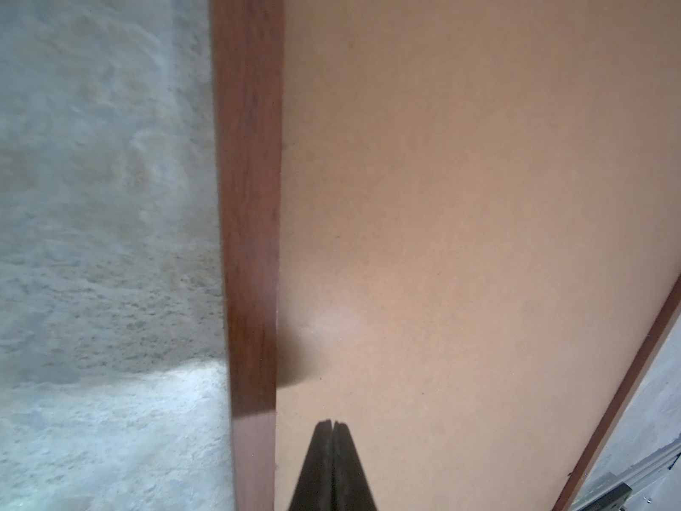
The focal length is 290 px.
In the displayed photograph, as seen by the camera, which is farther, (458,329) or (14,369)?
(458,329)

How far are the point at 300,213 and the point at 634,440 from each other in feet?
1.827

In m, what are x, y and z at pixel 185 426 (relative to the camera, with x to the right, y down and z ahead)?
(-0.057, 0.058, 0.098)

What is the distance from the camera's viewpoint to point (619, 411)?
0.260 m

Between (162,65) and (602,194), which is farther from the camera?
(602,194)

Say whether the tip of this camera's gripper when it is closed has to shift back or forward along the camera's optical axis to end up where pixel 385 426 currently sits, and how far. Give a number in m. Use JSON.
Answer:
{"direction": "forward", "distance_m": 0.044}

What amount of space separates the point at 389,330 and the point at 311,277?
0.134 feet

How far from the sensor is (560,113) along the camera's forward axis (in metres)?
0.114

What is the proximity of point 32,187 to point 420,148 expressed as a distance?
0.338ft

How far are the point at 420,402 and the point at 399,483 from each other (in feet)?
0.192

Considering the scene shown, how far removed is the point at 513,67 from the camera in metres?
0.099

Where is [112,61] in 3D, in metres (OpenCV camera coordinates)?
(-0.051, -0.040, 0.063)

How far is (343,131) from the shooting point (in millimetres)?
84

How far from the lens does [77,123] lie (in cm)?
6.4

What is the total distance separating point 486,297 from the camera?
0.131m

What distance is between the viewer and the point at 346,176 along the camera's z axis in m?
0.089

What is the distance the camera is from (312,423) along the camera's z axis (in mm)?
118

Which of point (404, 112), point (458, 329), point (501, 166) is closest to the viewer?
point (404, 112)

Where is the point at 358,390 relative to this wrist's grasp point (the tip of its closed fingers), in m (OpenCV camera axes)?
(0.013, -0.001, 0.029)

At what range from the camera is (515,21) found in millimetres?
94

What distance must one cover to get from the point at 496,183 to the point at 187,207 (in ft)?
0.352

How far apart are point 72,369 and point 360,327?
0.300ft

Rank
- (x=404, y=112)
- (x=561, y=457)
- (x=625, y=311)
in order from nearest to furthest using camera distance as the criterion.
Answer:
(x=404, y=112) → (x=625, y=311) → (x=561, y=457)

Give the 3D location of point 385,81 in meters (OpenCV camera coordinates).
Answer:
(0.012, -0.046, 0.084)

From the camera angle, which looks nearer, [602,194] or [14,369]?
[14,369]

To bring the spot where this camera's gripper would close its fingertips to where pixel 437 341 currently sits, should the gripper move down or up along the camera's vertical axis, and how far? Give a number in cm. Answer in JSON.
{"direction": "up", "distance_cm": 1.9}

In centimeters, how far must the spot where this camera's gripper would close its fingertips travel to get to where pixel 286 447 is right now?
3.9
